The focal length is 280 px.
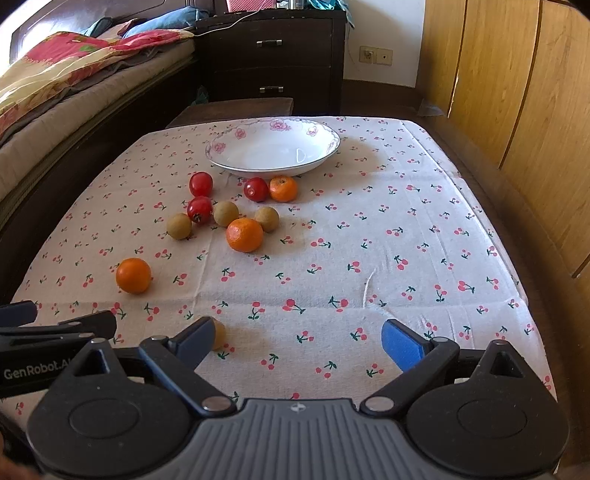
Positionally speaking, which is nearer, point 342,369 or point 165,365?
point 165,365

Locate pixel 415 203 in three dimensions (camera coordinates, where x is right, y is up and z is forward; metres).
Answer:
(0.144, 0.045, 0.309)

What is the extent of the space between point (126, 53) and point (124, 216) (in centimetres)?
51.3

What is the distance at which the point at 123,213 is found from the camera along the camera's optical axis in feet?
1.02

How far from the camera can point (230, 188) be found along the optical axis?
1.121 ft

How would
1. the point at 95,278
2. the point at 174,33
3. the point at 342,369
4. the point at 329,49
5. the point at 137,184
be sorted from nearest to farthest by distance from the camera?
the point at 342,369 < the point at 95,278 < the point at 137,184 < the point at 174,33 < the point at 329,49

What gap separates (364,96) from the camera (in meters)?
1.31

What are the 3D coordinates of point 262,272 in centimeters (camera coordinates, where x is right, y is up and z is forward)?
(-2.9, -2.8, 24.5)

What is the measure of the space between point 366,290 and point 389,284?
2.3cm

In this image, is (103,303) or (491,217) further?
(491,217)

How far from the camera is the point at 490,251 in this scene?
0.812 ft

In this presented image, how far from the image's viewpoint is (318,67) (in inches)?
36.07

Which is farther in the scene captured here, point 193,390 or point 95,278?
point 95,278

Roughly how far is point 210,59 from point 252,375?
3.618ft

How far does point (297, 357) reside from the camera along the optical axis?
188 millimetres

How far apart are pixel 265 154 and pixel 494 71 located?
0.82 meters

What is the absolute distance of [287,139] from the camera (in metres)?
0.42

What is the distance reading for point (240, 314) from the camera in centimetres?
21.3

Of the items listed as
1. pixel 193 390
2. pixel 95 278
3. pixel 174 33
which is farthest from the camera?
pixel 174 33

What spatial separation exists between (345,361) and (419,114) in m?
1.42

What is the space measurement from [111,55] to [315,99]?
781 millimetres

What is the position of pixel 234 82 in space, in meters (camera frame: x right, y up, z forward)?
(-0.236, 0.624, 0.954)

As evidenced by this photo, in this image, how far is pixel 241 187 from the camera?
346 millimetres
